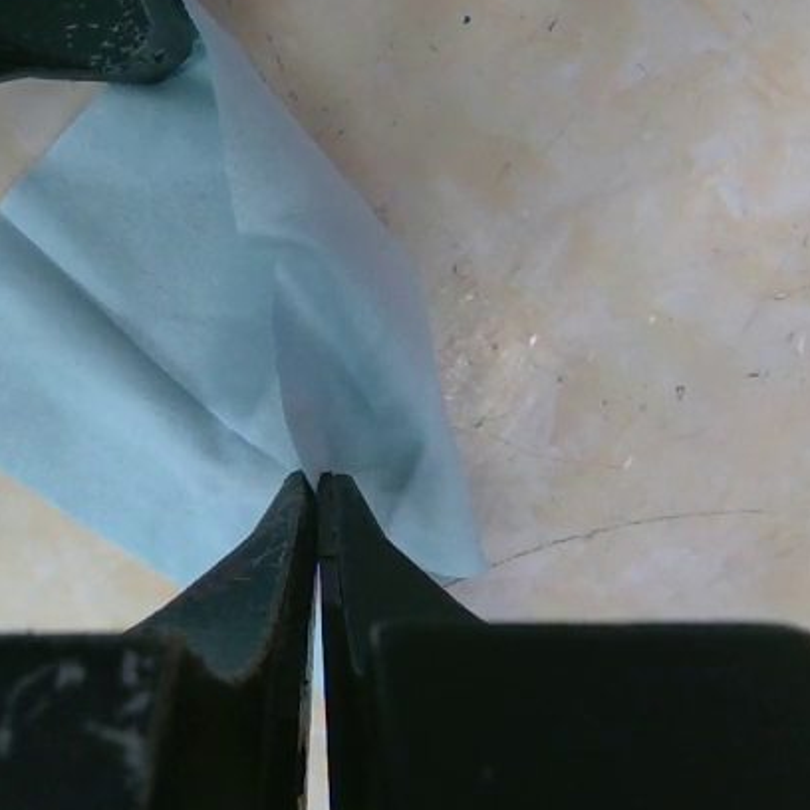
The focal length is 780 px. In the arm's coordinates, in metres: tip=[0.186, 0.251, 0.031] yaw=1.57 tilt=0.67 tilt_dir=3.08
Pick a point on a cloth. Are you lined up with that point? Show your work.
Cloth: at (147, 342)
Spot straight below the gripper: (323, 473)
Error right in the picture ≈ -0.036 m
Error up in the picture ≈ 0.027 m
Picture right, in the arm's axes = (cos(yaw), sin(yaw)) = (cos(1.57), sin(1.57)) = (0.001, 1.000)
Picture up, in the arm's axes = (-sin(yaw), cos(yaw)) = (-1.000, 0.001)
Move = error right × picture right + error up × picture up = -0.036 × (0.001, 1.000) + 0.027 × (-1.000, 0.001) = (-0.027, -0.036) m
Goal = tip + move = (0.186, 0.251) + (-0.027, -0.036) = (0.159, 0.215) m
Length of the move = √((-0.027)² + (-0.036)²) = 0.045 m
Lined up (within 0.02 m)? 0.045 ≥ 0.02, so no
